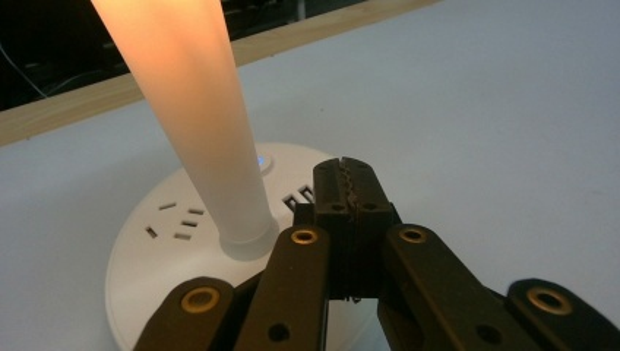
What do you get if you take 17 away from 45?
Taking 17 away from 45 leaves 28.

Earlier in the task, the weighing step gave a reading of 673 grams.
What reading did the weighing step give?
673 grams

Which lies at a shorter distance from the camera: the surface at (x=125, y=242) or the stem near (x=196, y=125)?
the stem near (x=196, y=125)

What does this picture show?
A black gripper is in front of a white device with a round slotted base and an upright column that glows orange towards the top, on a pale surface with a wooden edge.

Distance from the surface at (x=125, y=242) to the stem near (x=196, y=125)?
0.084 m

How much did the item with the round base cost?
I can't tell its price from a photo.

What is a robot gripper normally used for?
It is normally used for grasping and holding objects.

